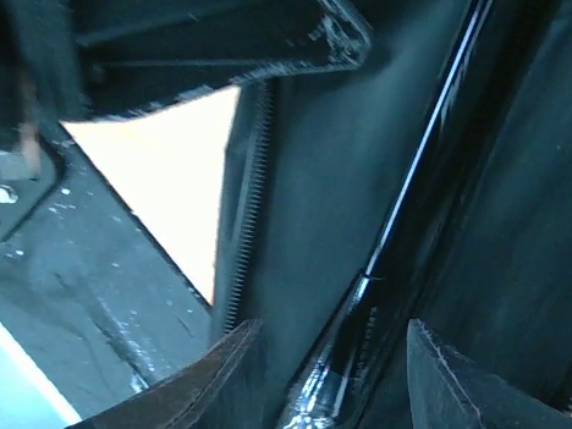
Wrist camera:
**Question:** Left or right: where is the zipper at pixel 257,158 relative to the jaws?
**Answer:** left

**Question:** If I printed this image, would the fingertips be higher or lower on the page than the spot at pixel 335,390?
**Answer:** higher

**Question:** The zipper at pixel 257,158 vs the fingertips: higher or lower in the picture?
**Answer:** higher

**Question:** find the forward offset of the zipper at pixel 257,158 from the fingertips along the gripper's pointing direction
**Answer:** 5.4 cm

